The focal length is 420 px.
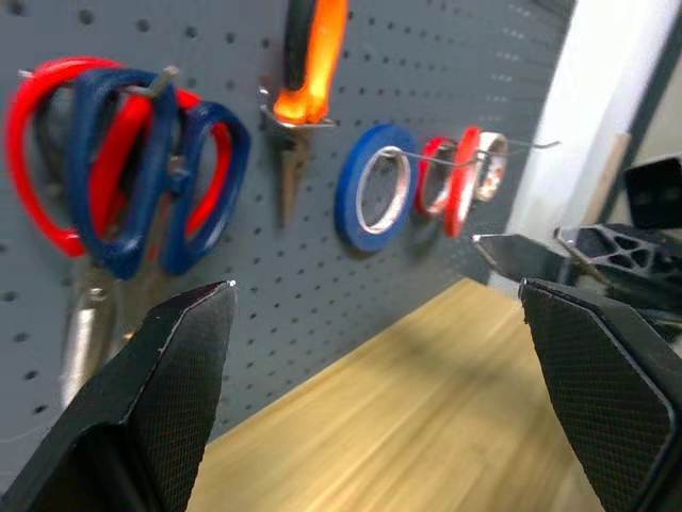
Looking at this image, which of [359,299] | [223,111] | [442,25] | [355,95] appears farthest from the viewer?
[359,299]

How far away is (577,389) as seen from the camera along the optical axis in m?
0.08

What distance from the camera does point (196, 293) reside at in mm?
87

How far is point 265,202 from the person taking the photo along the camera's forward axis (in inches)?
11.18

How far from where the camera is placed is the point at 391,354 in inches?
18.63

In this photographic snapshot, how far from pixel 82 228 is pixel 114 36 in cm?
9.8

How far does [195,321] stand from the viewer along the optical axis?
8.0 centimetres

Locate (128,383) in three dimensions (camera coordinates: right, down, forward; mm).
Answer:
(-31, 19, 62)

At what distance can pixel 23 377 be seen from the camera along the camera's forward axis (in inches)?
8.33

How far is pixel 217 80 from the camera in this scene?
0.23m

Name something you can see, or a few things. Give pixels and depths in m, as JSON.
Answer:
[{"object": "dark blue scissors", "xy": [160, 181], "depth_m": 0.153}]

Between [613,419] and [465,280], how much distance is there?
60.9 centimetres

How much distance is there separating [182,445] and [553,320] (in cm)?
7.7

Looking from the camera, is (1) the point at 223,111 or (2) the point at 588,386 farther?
(1) the point at 223,111

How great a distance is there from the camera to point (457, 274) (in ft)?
2.07

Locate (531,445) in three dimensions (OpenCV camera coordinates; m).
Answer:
(0.181, 0.174, 0.386)

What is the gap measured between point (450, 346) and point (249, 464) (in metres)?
0.27

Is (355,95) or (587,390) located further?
(355,95)
